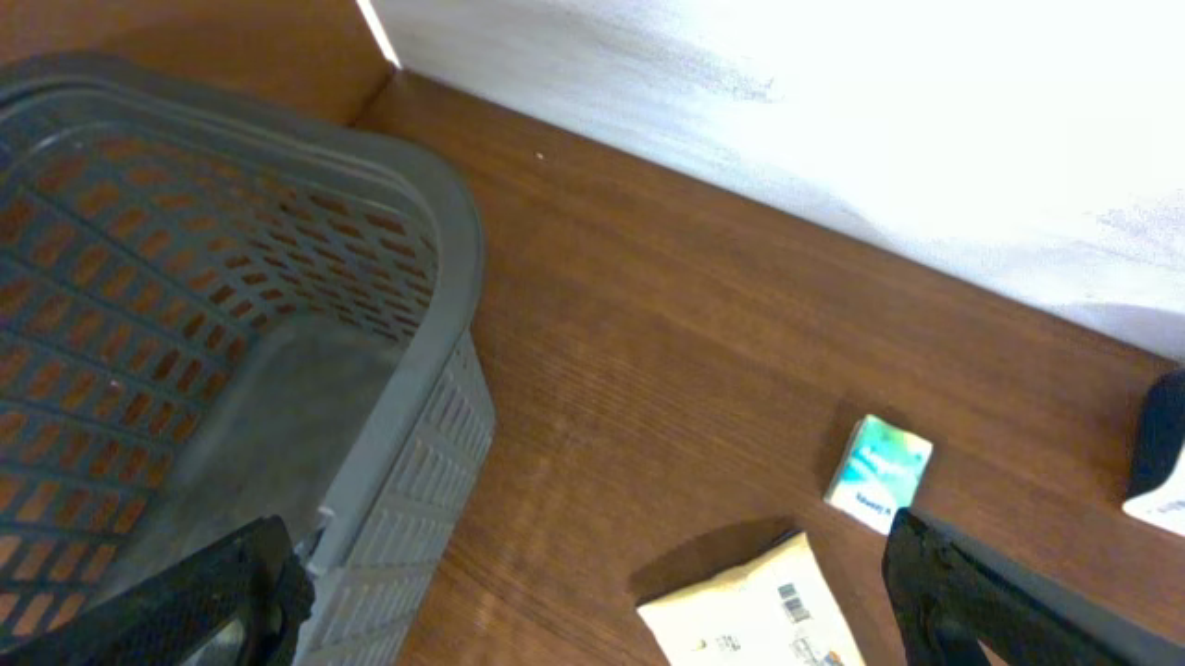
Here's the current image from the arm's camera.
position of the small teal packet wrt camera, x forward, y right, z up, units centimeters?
45.7, 22.2, -9.3
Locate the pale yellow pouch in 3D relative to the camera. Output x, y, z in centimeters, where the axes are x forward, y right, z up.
42.0, 11.5, -19.8
